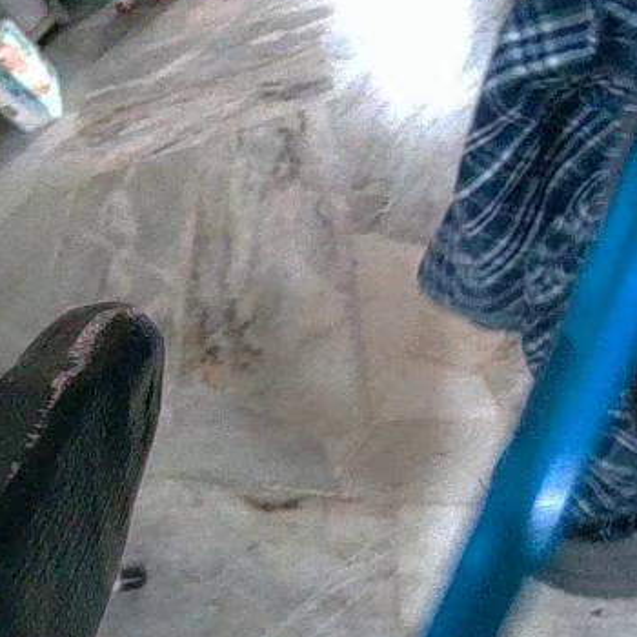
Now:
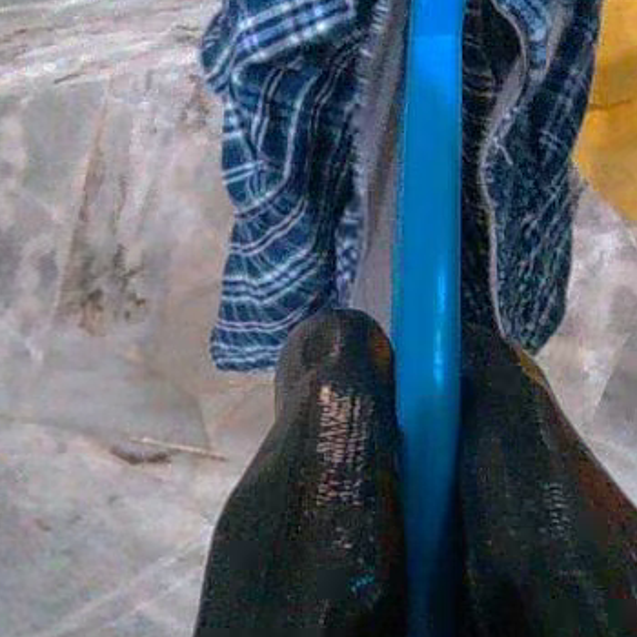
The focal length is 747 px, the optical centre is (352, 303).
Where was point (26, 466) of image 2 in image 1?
[168, 520]
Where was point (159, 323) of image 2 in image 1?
[276, 371]
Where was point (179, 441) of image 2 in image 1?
[308, 485]
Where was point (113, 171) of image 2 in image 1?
[217, 230]
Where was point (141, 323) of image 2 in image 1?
[258, 373]
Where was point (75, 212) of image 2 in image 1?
[186, 272]
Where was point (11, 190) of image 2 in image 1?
[126, 258]
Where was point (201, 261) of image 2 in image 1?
[309, 306]
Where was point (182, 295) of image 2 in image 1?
[296, 342]
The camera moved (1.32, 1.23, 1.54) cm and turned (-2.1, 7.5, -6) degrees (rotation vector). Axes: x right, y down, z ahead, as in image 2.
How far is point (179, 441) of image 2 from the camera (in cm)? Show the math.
Match in image 1: (308, 485)
Lens distortion: small
Corrected for the turn = (308, 485) rotated by (2.1, -7.5, 6) degrees = (192, 448)
Shift in x = 192 - 179 = 13 px
Pixels from centre = 192 - 352 = -160 px
Depth = (focal length * move right - pixels from centre * move ahead) / shift = (747 * 1.32 - (-160) * 1.54) / 13 = (986.04 - (-246.4)) / 13 = 1232.44 / 13 = 94.8 cm
